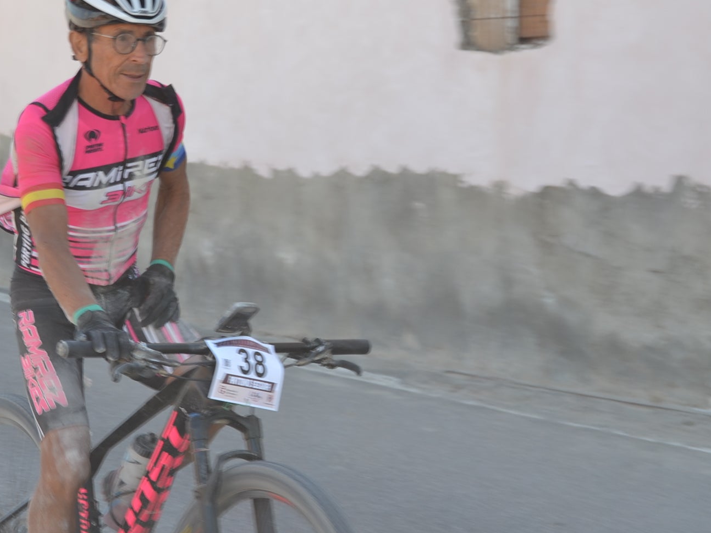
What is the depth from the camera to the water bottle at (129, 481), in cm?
327.1
